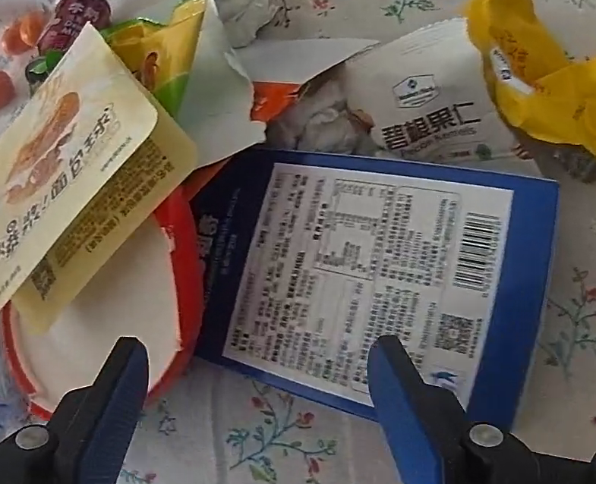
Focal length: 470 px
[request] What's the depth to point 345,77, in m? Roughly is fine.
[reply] about 0.19 m
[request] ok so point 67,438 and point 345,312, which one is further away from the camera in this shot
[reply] point 345,312
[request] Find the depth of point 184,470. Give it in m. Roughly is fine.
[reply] about 0.18 m
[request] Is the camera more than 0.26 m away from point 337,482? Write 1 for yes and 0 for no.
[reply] 0
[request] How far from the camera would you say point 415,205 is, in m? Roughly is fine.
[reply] about 0.16 m
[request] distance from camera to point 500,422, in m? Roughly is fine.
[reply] about 0.13 m
